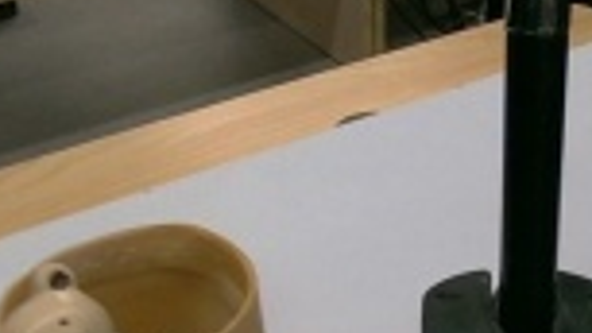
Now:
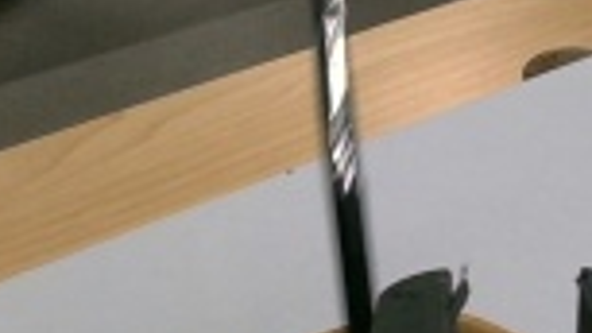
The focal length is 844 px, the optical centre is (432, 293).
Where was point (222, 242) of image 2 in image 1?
[94, 234]
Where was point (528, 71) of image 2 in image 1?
[338, 128]
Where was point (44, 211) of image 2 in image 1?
out of view
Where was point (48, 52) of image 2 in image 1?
out of view
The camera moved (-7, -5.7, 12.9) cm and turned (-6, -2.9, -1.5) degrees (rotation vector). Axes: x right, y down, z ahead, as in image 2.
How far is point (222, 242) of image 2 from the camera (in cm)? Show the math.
Match in image 1: (94, 234)
Lens distortion: small
Corrected for the turn = (94, 234) rotated by (6, 2.9, 1.5) degrees = (141, 138)
Shift in y = 138 − 242 = -104 px
Pixels from centre = 138 − 293 = -155 px
Depth = (focal length × move down − pixels from centre × move ahead) ÷ shift = (844 × (-5.7) − (-155) × 12.9) ÷ (-104) = (-4810.8 − (-1999.5)) ÷ (-104) = -2811.3 ÷ (-104) = 27.0 cm
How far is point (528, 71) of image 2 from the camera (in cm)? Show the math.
Match in image 1: (338, 128)
Lens distortion: small
Corrected for the turn = (338, 128) rotated by (6, 2.9, 1.5) degrees = (385, 33)
Shift in x = 385 − 528 = -143 px
Pixels from centre = 385 − 432 = -47 px
Depth = (focal length × move right − pixels from centre × move ahead) ÷ shift = (844 × (-7) − (-47) × 12.9) ÷ (-143) = (-5908 − (-606.3)) ÷ (-143) = -5301.7 ÷ (-143) = 37.1 cm
